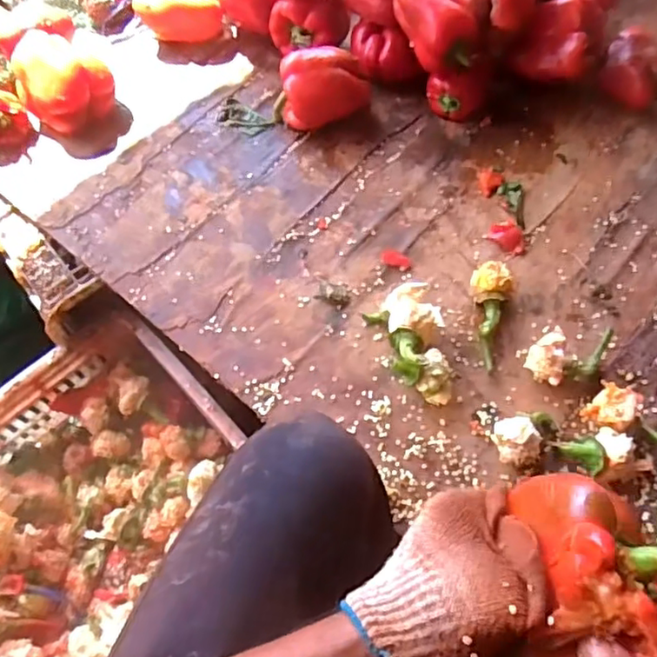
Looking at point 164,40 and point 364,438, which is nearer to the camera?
point 364,438

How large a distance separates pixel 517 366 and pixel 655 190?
28.0 centimetres

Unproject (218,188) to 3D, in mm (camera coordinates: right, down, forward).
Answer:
(-130, -165, 720)

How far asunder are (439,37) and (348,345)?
35.4cm

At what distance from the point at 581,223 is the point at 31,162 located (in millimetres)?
665

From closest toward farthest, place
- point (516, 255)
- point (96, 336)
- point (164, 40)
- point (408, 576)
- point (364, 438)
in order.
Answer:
1. point (408, 576)
2. point (364, 438)
3. point (516, 255)
4. point (96, 336)
5. point (164, 40)

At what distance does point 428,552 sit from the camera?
0.326 m

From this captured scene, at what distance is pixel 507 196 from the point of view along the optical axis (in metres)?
0.679

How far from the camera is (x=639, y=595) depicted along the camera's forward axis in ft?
0.926

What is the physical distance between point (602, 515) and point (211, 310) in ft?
1.452

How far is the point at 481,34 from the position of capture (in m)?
0.689

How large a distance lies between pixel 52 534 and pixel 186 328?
0.312 m

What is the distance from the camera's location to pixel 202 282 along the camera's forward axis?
2.162ft

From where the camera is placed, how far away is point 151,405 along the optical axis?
748mm

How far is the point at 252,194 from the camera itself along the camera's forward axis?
0.713 metres

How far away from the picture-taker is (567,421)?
0.571 metres

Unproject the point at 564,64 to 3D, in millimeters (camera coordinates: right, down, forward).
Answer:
(274, -306, 709)

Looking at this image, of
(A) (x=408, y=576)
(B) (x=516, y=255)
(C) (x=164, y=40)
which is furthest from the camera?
(C) (x=164, y=40)

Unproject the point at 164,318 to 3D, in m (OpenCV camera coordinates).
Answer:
(-0.172, -0.010, 0.642)

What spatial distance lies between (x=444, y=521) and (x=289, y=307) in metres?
0.347

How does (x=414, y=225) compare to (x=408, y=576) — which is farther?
(x=414, y=225)

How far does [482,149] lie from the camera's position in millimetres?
726
